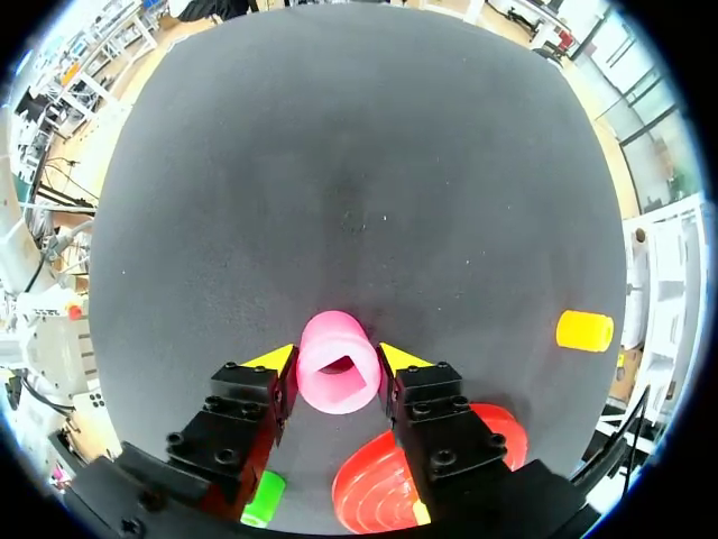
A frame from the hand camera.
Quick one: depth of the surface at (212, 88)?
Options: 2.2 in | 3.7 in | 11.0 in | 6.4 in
6.4 in

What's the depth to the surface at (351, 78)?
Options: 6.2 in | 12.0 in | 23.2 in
6.2 in

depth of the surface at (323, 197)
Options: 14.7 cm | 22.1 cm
14.7 cm

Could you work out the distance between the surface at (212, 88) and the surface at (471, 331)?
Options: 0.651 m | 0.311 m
0.311 m

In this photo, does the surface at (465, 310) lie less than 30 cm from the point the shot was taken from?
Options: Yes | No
Yes

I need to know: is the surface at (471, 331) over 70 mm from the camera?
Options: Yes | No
Yes

